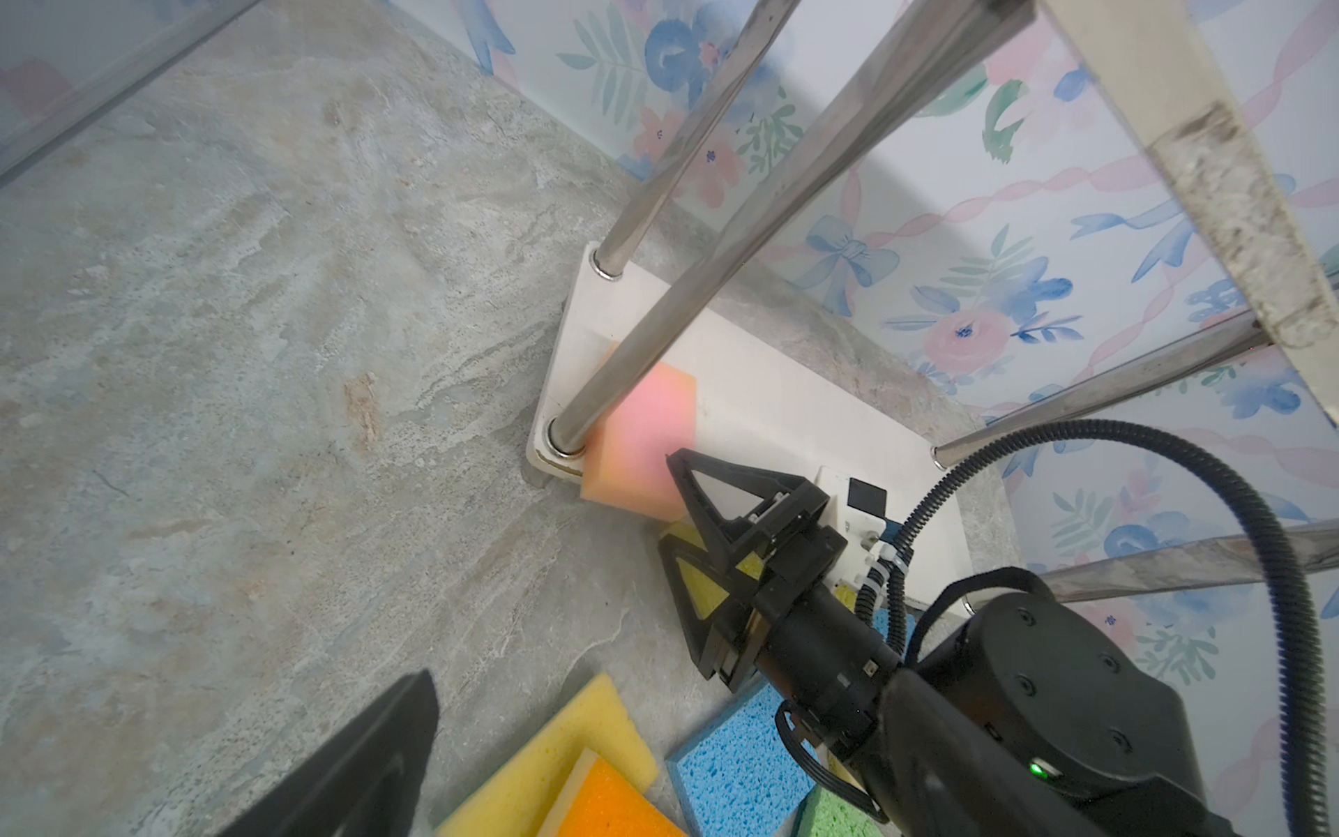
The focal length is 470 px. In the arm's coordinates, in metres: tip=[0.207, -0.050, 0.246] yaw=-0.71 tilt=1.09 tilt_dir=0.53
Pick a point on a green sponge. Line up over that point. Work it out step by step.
Green sponge: pixel (820, 809)
Going straight down, the gripper lands at: (441, 706)
Error right in the picture ≈ 0.279 m
Error up in the picture ≈ -0.062 m
Picture right, in the arm's axes = (cos(yaw), sin(yaw)) = (cos(-0.71), sin(-0.71)) = (0.758, -0.652)
Picture up, in the arm's axes = (-sin(yaw), cos(yaw)) = (0.652, 0.758)
Move = error right * picture right + error up * picture up = 0.279 * (0.758, -0.652) + (-0.062) * (0.652, 0.758) = (0.171, -0.229) m
Target = tip + move = (0.207, -0.050) + (0.171, -0.229) = (0.378, -0.279) m
Length of the move = sqrt(0.171^2 + (-0.229)^2) = 0.286 m
Lined up before moving (within 0.02 m)? 0.286 >= 0.02, so no
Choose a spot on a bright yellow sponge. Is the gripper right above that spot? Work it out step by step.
Bright yellow sponge: pixel (509, 806)
Going straight down, the gripper lands at: (441, 706)
Error right in the picture ≈ 0.040 m
Error up in the picture ≈ -0.045 m
Picture right, in the arm's axes = (cos(yaw), sin(yaw)) = (cos(-0.71), sin(-0.71)) = (0.758, -0.652)
Picture up, in the arm's axes = (-sin(yaw), cos(yaw)) = (0.652, 0.758)
Move = error right * picture right + error up * picture up = 0.040 * (0.758, -0.652) + (-0.045) * (0.652, 0.758) = (0.001, -0.060) m
Target = tip + move = (0.207, -0.050) + (0.001, -0.060) = (0.208, -0.110) m
Length of the move = sqrt(0.001^2 + (-0.060)^2) = 0.060 m
Lined up (within 0.02 m)? 0.060 >= 0.02, so no
